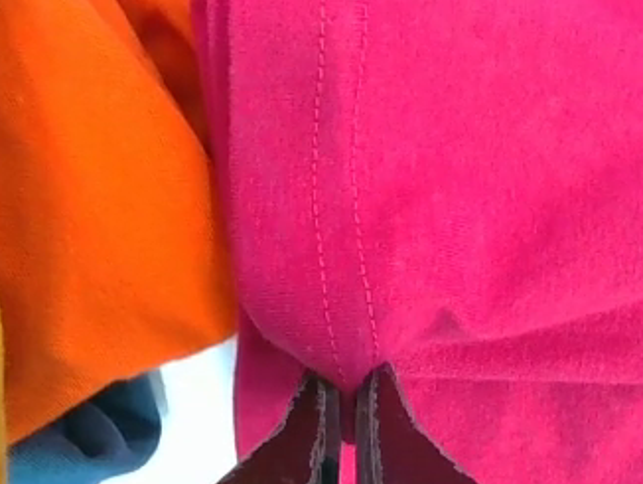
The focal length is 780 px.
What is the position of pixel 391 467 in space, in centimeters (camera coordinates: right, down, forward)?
(0.8, 2.7, 9.1)

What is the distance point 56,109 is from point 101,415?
2.33 inches

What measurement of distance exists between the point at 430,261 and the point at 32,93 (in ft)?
0.241

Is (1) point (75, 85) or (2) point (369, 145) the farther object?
(2) point (369, 145)

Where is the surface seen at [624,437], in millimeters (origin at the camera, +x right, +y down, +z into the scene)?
(63, 41, 157)

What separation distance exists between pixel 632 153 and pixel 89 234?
0.318 ft

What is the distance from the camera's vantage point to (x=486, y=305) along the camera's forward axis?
0.146m

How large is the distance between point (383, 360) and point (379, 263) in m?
0.019

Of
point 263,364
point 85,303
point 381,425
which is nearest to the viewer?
point 381,425

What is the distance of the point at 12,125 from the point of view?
0.390 ft

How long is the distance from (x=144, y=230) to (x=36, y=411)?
0.037 meters

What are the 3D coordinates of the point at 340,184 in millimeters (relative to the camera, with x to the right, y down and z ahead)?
(3, -10, 140)

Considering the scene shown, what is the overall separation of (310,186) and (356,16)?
1.20 inches

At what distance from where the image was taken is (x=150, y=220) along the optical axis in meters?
0.131

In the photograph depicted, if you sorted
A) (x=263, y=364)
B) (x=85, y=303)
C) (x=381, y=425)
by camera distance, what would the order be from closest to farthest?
(x=381, y=425), (x=85, y=303), (x=263, y=364)

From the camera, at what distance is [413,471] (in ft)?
0.296

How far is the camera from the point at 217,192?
0.453ft

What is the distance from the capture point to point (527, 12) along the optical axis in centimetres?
13.8

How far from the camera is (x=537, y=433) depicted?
159 mm

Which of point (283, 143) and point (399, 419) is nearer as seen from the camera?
point (399, 419)

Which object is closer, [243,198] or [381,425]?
[381,425]

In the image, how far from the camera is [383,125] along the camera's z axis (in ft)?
0.462

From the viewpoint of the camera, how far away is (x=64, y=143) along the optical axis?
12.2 cm
